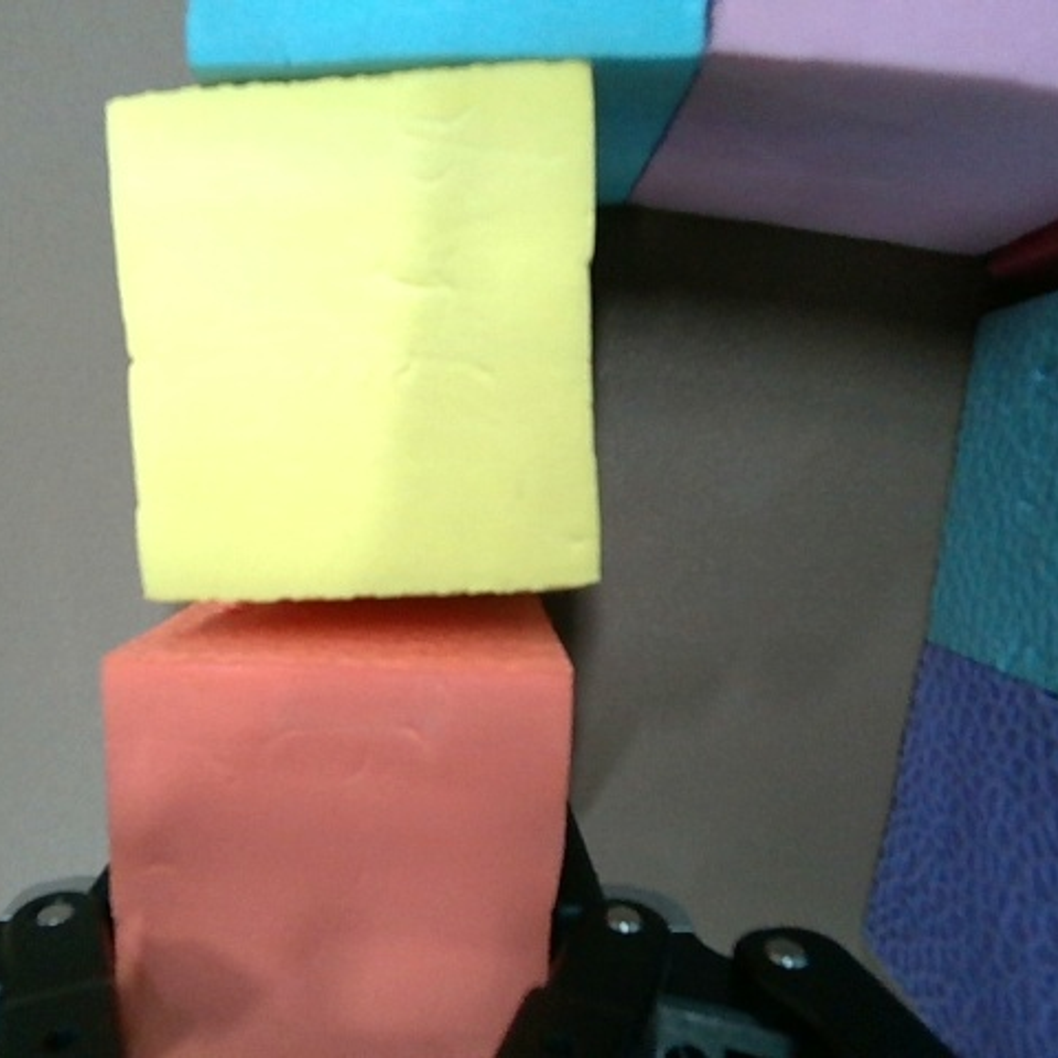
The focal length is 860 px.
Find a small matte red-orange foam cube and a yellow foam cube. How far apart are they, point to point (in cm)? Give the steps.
Small matte red-orange foam cube: at (333, 827), depth ≈ 10.7 cm
Yellow foam cube: at (364, 331), depth ≈ 10.3 cm
Difference across the image ≈ 6.1 cm
Depth difference = 10.7 − 10.3 = 0.4 cm
Straight-line distance = √(difference across the image² + depth difference²) = √(6.1² + 0.4²) = 6.1 cm
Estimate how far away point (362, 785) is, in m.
0.11
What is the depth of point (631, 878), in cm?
16.7
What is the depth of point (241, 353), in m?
0.10
